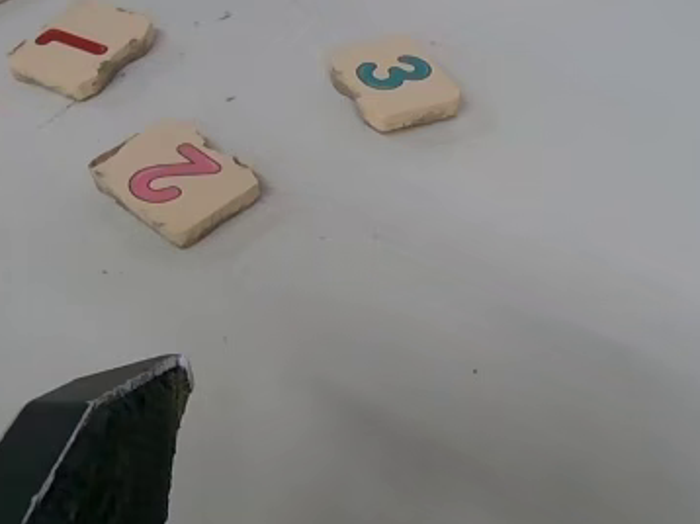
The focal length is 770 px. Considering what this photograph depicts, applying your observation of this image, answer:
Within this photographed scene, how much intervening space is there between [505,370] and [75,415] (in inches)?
3.90

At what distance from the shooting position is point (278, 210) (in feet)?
0.612

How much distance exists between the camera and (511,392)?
0.148m

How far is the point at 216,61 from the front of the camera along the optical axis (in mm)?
230

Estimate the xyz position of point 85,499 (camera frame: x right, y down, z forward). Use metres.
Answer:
(-0.024, 0.022, 0.068)

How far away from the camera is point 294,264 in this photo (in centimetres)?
17.5

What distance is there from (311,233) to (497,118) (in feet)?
0.217

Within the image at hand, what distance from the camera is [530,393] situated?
0.147 meters

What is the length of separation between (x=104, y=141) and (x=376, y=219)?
0.249ft

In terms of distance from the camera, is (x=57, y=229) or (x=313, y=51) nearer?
(x=57, y=229)

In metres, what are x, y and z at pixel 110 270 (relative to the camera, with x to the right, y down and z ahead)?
(-0.053, 0.002, 0.173)

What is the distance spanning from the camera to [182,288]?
169 mm

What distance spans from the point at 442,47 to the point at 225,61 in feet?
0.211

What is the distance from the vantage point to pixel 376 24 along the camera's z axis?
9.57 inches

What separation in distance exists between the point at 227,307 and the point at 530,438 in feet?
0.227

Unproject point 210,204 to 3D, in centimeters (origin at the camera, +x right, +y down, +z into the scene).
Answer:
(-3.3, -1.3, 18.6)

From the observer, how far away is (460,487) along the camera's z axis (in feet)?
0.437

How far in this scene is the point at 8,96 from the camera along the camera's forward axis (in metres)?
0.218

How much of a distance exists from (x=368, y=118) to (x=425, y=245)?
47 millimetres
